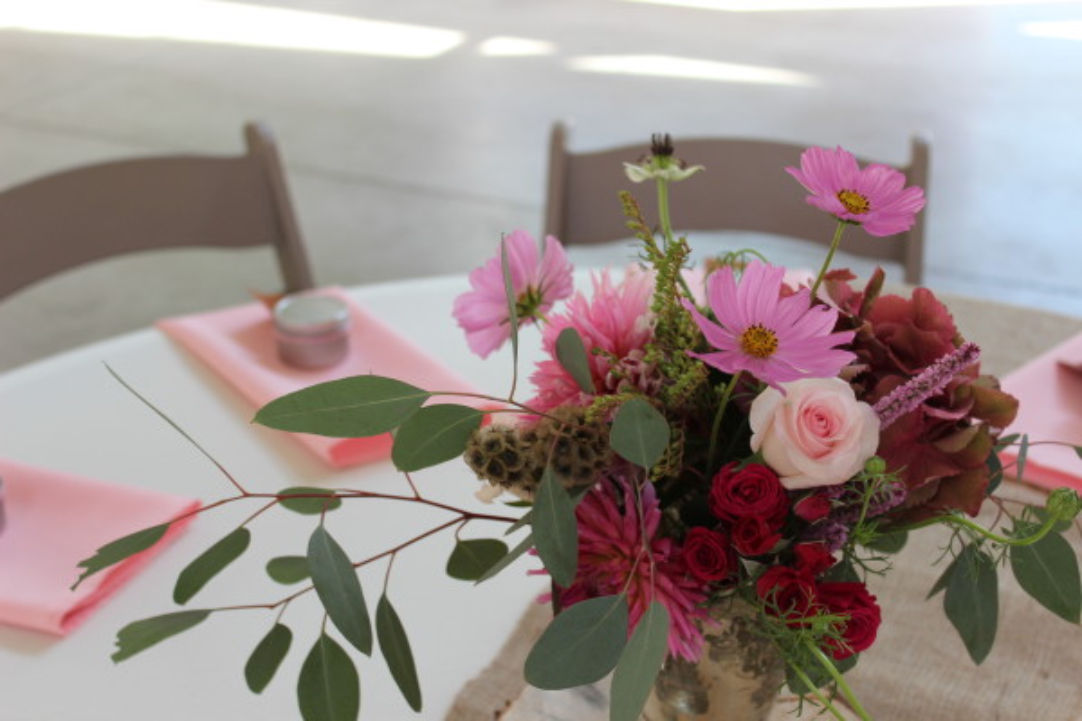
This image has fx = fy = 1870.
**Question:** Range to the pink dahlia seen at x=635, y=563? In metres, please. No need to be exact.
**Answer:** 0.88

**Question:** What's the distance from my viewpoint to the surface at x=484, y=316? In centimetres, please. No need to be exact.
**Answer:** 96

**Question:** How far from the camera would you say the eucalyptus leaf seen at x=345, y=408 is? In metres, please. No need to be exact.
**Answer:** 0.87

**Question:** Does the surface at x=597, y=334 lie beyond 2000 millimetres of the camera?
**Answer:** No.

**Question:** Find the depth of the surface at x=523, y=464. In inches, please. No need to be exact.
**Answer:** 34

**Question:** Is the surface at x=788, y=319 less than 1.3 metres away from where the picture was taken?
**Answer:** Yes.

